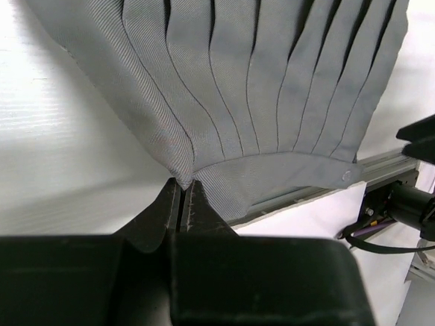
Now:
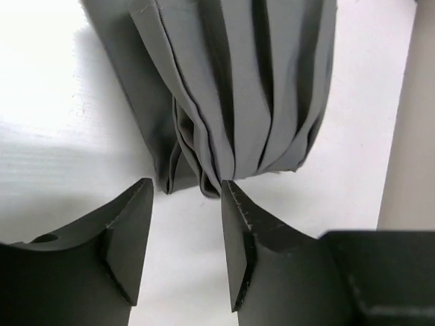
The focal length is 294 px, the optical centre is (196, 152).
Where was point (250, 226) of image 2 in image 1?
on the gripper
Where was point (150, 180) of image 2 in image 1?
moved
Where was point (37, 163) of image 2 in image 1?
out of view
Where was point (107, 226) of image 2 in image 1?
on the gripper
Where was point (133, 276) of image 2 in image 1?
on the gripper
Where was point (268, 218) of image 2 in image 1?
on the gripper
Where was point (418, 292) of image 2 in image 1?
on the gripper
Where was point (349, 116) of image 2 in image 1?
out of view
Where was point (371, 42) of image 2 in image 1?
out of view
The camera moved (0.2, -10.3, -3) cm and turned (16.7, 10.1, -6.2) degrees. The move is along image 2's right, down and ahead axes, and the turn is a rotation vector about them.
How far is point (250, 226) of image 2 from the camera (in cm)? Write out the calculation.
Same point in image 1: it moves with the camera, so can't triangulate
Estimated depth ≈ 8.7 cm
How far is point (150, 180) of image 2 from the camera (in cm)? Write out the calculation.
Same point in image 1: it moved, so can't triangulate
Estimated depth ≈ 17.1 cm
